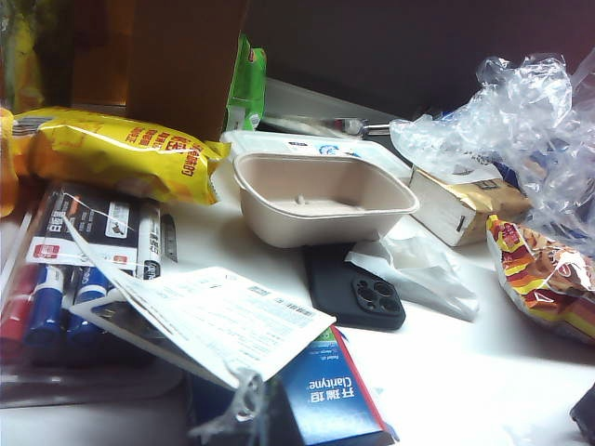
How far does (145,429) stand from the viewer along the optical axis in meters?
0.23

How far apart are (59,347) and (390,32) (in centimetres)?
61.6

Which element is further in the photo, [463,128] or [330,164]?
[463,128]

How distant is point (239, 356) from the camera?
0.716ft

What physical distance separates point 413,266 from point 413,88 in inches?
16.24

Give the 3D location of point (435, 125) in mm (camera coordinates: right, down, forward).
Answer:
(167, -127, 544)

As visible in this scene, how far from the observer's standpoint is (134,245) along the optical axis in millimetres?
291

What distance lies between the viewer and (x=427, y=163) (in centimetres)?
52.6

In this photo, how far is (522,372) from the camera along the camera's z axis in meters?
0.35

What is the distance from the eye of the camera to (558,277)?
374mm

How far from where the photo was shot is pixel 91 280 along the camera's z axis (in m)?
0.25

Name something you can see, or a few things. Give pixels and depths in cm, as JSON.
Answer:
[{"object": "bowl", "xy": [321, 199], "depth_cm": 47.8}, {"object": "blue box", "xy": [325, 395], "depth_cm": 24.0}]

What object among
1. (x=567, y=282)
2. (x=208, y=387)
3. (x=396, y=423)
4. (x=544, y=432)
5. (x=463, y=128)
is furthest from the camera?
(x=463, y=128)

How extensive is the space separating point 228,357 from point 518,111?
466 mm

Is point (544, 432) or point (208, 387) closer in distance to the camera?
point (208, 387)

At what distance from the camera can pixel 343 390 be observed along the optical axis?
24.6 cm

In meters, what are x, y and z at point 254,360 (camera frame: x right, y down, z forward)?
(-0.026, 0.071, 0.219)

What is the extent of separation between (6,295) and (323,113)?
21.28 inches
